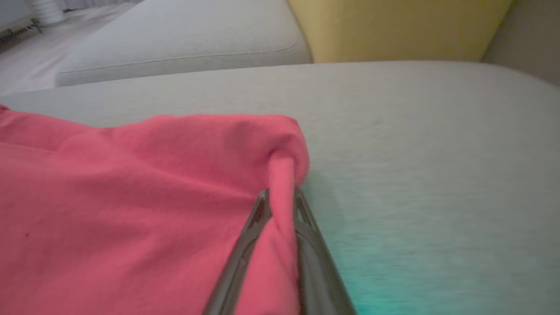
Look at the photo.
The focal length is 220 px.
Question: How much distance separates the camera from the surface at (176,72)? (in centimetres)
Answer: Around 44.1cm.

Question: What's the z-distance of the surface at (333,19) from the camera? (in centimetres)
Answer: Around 40.3cm.

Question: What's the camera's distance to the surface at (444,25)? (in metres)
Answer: Around 0.369m.

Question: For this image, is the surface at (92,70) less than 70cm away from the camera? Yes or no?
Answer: Yes.

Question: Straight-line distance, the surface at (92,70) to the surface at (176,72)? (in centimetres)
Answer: Around 16.8cm.

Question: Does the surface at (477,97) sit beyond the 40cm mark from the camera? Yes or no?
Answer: No.

